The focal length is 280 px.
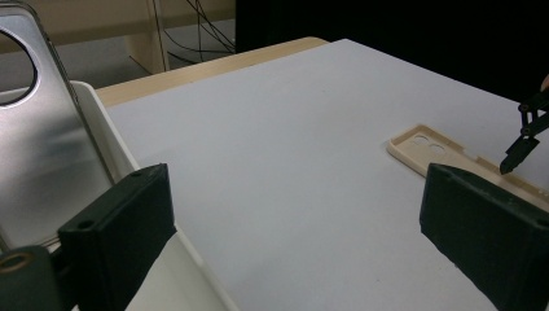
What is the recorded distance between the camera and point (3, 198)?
0.19 m

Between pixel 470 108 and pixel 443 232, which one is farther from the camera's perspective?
pixel 470 108

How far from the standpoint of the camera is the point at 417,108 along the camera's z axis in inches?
16.91

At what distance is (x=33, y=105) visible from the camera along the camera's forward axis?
19.5cm

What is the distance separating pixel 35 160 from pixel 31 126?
0.02 meters

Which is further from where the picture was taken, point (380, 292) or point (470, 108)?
point (470, 108)

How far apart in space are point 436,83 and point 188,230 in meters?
0.48

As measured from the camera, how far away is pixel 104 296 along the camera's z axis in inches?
2.40

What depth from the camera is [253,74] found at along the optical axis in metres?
0.47

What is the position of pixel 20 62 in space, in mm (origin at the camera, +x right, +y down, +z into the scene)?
(-1697, -620, 1863)

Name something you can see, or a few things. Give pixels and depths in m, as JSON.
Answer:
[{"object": "case", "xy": [439, 152], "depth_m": 0.352}, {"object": "plate", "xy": [44, 149], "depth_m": 0.200}]

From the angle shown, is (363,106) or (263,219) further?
(363,106)

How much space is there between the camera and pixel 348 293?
21.0 centimetres

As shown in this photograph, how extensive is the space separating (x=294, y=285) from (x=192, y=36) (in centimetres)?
234.4

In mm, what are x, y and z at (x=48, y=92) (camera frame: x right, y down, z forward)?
(-161, -45, 199)

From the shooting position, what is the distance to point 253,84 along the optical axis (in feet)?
1.45

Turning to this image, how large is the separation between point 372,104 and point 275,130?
0.17m

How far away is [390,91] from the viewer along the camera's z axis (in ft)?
1.52
